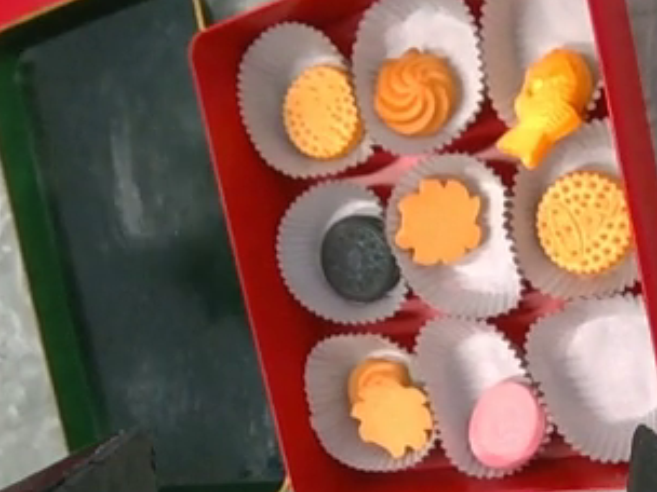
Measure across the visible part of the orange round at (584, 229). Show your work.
Actual size ≈ 4.8 cm
Opposite edges: (584, 171), (584, 275)
Size in the image = 275 - 171 = 104 px
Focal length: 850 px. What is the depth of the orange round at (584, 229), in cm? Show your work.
Distance from the camera = focal length × actual size / size in the image = 850 × 4.8 / 104 = 39.2 cm
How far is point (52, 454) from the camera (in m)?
0.606
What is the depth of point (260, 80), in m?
0.446
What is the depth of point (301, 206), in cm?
44.5
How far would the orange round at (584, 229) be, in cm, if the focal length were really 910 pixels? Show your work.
Distance from the camera = focal length × actual size / size in the image = 910 × 4.8 / 104 = 42.0 cm
